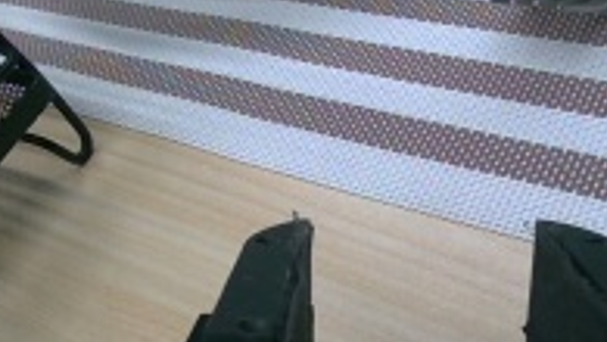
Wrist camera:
[request] Is the bench at (328, 216) out past 10 inches from the camera?
A: No B: Yes
[reply] A
[request] which of the surface at (91, 281) and the surface at (319, 340) does the camera see from farther away
A: the surface at (91, 281) B: the surface at (319, 340)
[reply] A
[request] From where this photo was taken, how far away is the surface at (281, 256)?
A: 1 inch B: 3 inches C: 2 inches
[reply] B
